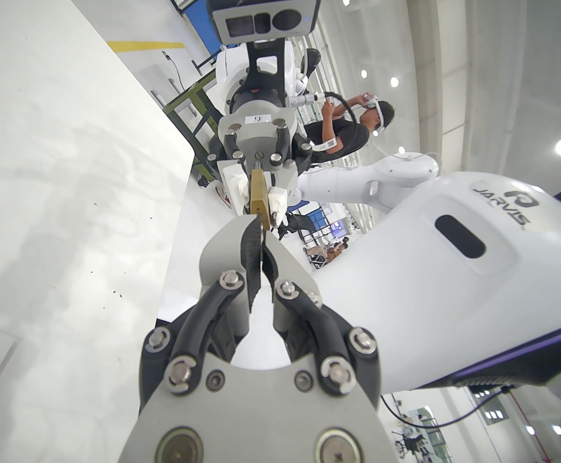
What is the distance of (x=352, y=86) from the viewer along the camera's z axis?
4.78 m

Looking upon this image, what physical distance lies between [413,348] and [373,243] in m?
0.15

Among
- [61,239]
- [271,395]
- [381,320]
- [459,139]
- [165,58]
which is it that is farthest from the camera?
[459,139]

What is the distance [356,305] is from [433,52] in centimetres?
518.6

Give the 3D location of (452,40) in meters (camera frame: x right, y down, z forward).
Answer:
(2.914, -3.007, 2.879)

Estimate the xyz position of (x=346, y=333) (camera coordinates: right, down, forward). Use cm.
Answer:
(2.9, 3.6, 7.5)

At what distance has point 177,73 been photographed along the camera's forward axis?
265.1cm

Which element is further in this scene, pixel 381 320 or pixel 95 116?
pixel 95 116

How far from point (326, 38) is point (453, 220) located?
18.983 ft

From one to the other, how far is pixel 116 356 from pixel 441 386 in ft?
1.31

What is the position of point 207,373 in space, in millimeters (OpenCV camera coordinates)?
(-17, 41, 60)

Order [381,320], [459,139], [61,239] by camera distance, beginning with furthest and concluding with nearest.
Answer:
1. [459,139]
2. [381,320]
3. [61,239]

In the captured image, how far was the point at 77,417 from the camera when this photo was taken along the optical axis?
16.6 cm

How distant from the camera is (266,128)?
191 mm

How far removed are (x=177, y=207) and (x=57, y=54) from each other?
326mm

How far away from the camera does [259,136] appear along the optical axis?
7.46 inches

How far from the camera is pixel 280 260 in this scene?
10.7cm

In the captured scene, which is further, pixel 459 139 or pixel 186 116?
pixel 459 139

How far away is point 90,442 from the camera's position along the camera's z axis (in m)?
0.16

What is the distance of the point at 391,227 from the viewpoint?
0.32m

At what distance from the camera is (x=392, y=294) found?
0.873 ft

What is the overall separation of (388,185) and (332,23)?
5.70 meters

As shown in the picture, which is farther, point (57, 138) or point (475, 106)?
point (475, 106)
